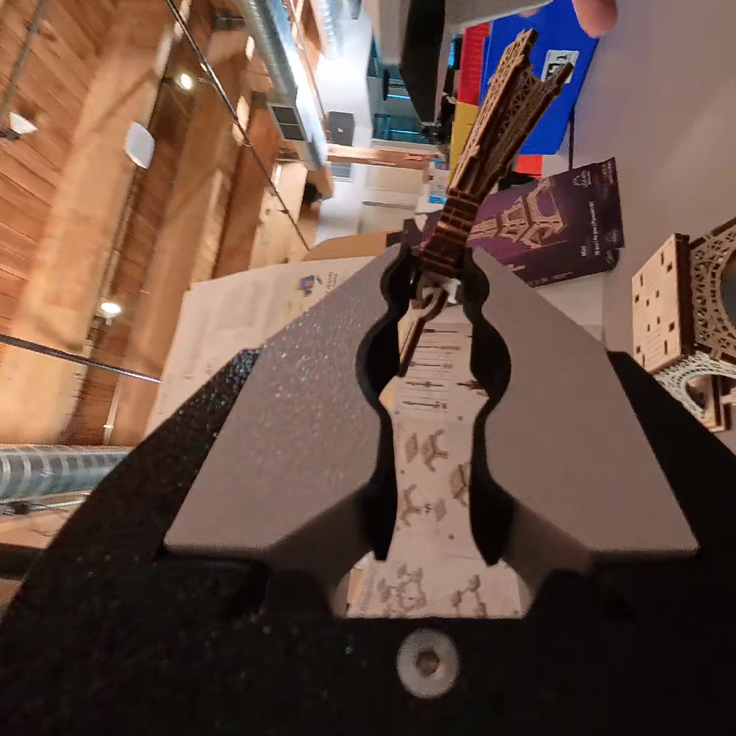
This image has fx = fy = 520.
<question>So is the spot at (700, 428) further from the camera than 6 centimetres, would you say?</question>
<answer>yes</answer>
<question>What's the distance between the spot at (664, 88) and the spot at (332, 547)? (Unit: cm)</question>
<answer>34.1 centimetres</answer>
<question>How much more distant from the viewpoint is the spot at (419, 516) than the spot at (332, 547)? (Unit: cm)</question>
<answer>33.5 centimetres</answer>
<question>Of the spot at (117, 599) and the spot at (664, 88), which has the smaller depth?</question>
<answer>the spot at (117, 599)</answer>
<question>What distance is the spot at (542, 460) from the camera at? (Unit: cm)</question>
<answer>7.5 centimetres</answer>
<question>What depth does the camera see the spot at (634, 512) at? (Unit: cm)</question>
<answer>6.7 centimetres</answer>
